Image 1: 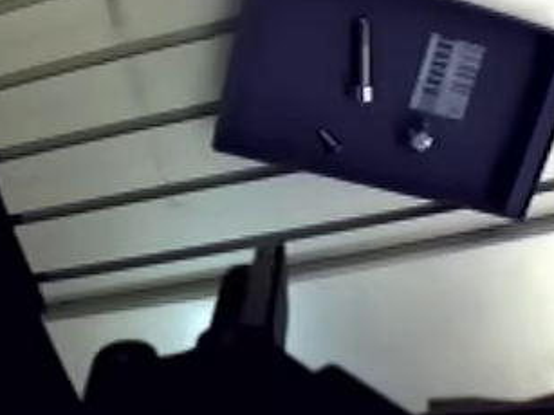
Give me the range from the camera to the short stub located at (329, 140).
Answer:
43.8 cm
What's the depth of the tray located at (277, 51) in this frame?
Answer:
42.3 cm
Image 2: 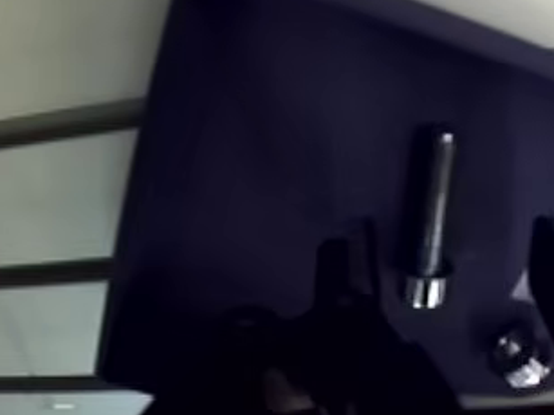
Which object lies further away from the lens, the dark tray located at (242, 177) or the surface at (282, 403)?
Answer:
the dark tray located at (242, 177)
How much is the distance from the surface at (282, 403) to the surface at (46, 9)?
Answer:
11.7 cm
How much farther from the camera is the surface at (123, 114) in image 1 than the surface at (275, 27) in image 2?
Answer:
28.2 cm
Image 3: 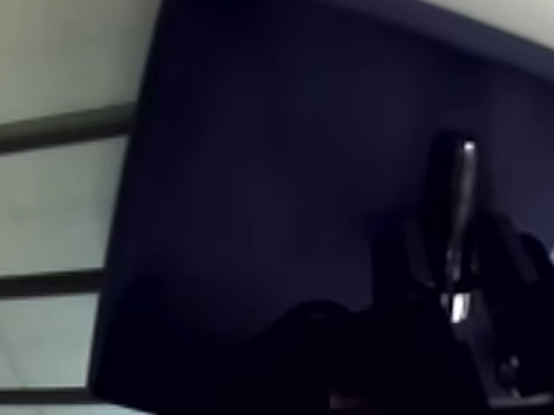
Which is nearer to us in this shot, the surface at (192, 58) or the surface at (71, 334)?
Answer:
the surface at (192, 58)
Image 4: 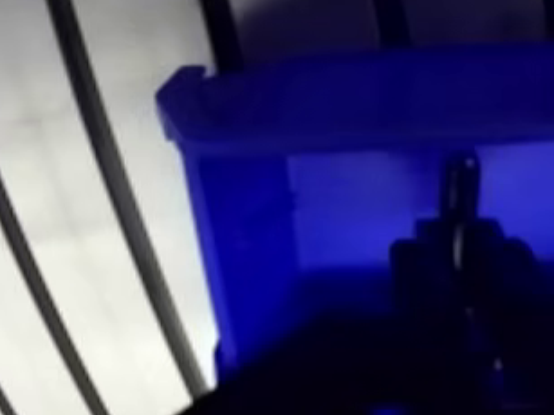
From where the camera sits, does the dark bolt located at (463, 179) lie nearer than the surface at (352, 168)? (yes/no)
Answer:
yes
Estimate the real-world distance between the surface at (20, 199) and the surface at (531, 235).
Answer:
18.0 cm
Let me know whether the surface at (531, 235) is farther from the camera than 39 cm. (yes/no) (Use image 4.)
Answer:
no
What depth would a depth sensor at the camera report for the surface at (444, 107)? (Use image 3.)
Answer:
16.5 cm
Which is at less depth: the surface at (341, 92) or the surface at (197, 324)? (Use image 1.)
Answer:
the surface at (341, 92)
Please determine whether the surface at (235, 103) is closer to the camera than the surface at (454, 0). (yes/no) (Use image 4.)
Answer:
yes
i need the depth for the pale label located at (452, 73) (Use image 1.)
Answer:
42.3 cm
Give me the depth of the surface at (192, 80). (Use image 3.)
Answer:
16.3 cm
